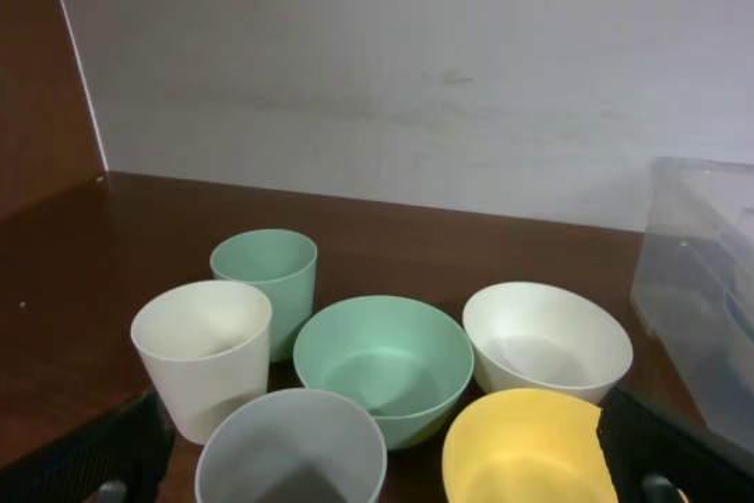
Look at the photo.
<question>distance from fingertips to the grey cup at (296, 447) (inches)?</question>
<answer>6.1in</answer>
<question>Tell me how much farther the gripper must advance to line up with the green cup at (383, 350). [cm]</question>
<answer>22.4cm</answer>
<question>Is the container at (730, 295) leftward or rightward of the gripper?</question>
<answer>right</answer>
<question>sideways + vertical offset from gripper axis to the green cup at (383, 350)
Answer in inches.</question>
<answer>left: 0.2in / down: 6.3in</answer>
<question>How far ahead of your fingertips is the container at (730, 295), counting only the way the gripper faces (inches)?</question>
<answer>6.8in</answer>
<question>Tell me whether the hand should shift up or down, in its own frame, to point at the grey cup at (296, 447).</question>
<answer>down</answer>
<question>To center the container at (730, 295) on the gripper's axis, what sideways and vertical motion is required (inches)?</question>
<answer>right: 8.5in / down: 3.0in</answer>
